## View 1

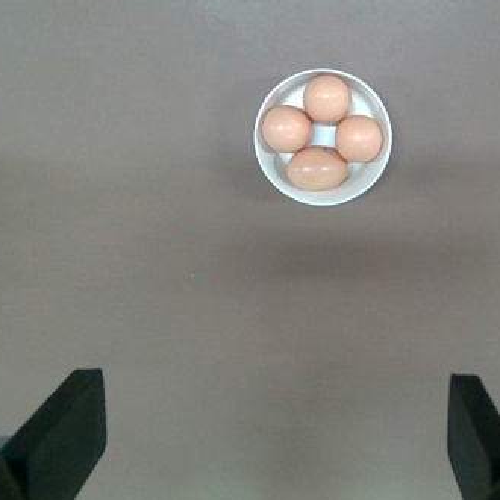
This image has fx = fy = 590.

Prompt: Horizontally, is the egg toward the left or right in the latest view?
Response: right

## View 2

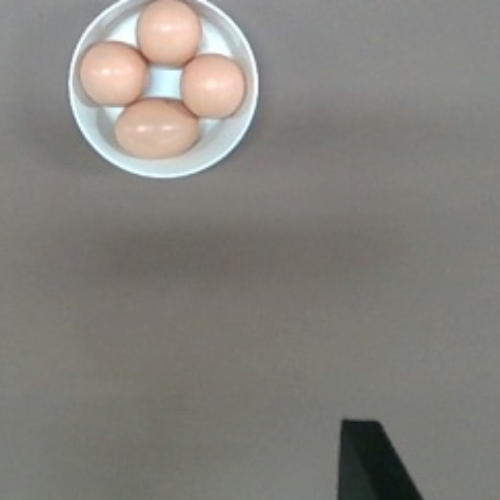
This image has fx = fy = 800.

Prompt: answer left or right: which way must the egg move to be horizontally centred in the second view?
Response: right

